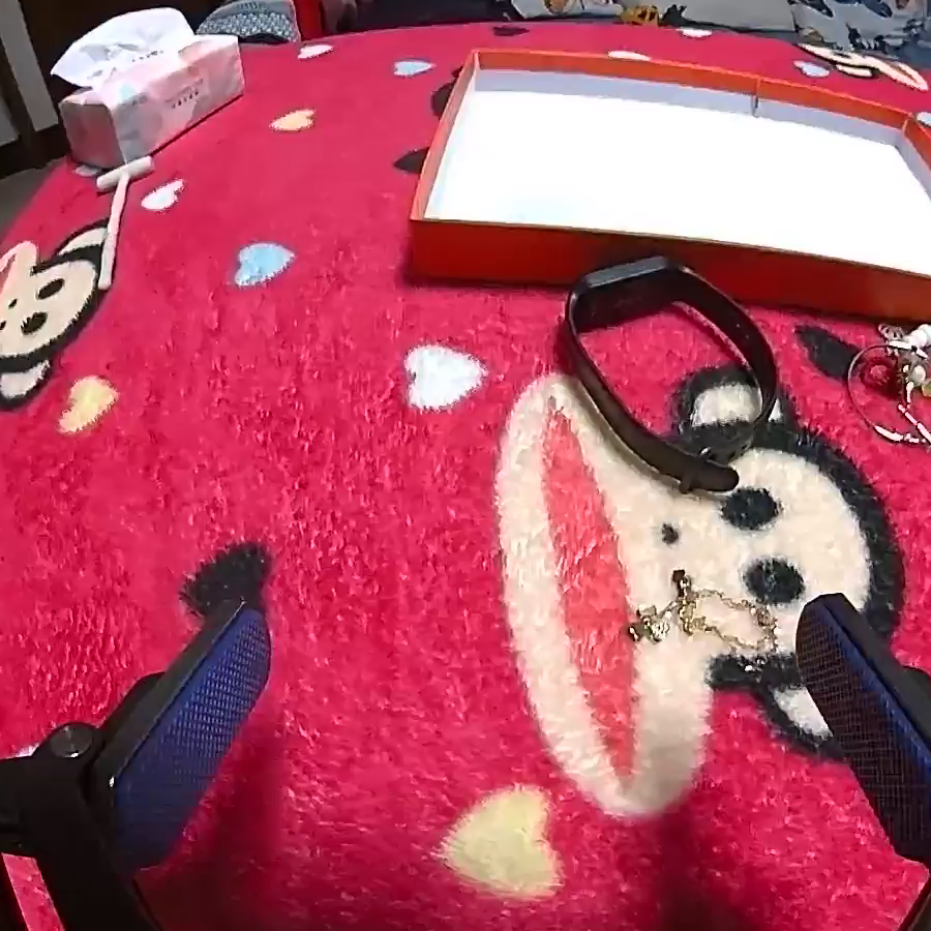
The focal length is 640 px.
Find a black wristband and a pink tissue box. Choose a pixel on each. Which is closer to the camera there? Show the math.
Black wristband: pixel (607, 298), depth ≈ 24.2 cm
Pink tissue box: pixel (142, 106), depth ≈ 33.0 cm
Depths: 24.2 < 33.0
Closer: black wristband
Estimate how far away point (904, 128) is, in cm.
35.6
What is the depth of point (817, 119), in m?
0.366
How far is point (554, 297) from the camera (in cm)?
26.1
